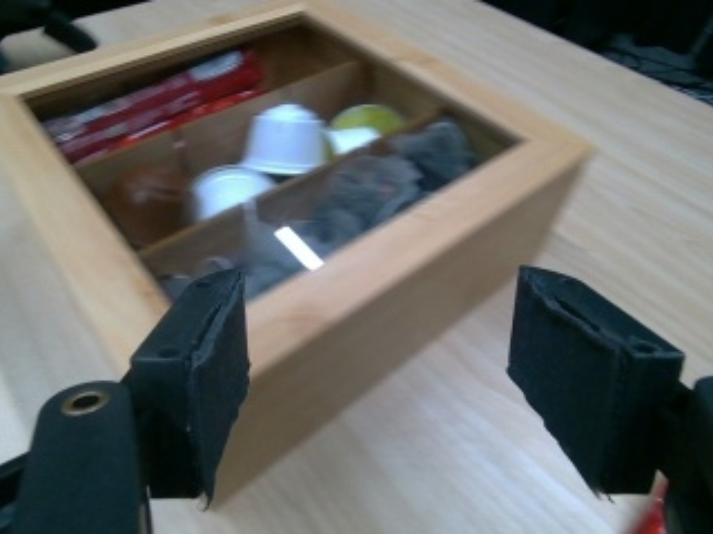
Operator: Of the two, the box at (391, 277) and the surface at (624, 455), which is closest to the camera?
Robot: surface at (624, 455)
